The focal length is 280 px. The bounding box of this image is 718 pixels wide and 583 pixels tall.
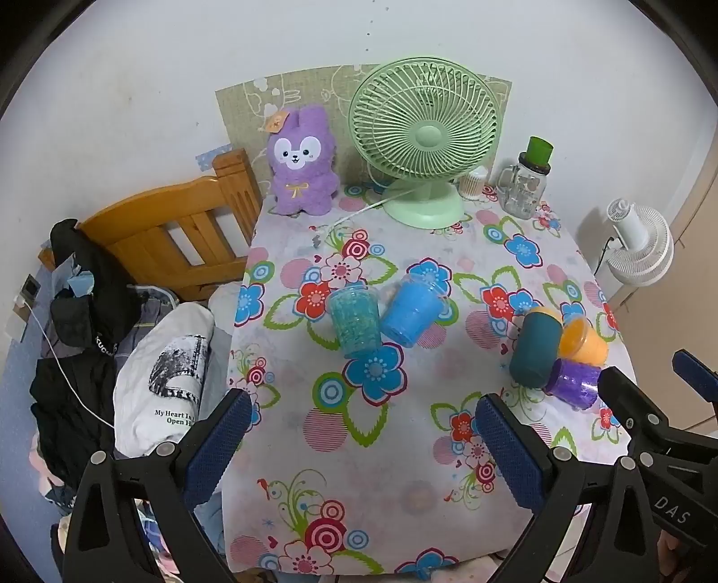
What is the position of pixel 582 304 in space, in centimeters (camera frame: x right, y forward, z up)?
(42.3, 40.3, 1.6)

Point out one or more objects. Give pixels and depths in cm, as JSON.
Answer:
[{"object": "light blue cup", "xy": [411, 314], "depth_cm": 34.7}, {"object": "teal glitter cup", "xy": [355, 321], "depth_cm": 34.3}, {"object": "floral tablecloth", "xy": [359, 471], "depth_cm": 30.0}]

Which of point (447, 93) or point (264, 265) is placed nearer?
point (447, 93)

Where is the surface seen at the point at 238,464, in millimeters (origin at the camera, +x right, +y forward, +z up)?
(-164, 303, -204)

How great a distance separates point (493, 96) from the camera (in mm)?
249

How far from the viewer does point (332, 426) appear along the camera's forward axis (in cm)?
33.2

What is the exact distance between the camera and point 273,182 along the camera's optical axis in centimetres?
48.9

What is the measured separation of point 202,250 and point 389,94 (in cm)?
63.6

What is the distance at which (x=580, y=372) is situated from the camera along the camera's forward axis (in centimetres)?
28.6

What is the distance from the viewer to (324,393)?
1.164 ft

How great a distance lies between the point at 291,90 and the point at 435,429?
0.62m

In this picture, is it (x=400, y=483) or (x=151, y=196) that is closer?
(x=400, y=483)

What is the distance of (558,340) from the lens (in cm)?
32.1

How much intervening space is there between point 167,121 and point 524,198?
2.562ft

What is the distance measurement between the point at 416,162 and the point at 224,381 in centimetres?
55.1

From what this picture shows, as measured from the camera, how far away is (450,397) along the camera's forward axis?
1.126 ft

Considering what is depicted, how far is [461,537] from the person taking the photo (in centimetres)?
24.3

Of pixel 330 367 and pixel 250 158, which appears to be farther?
pixel 250 158
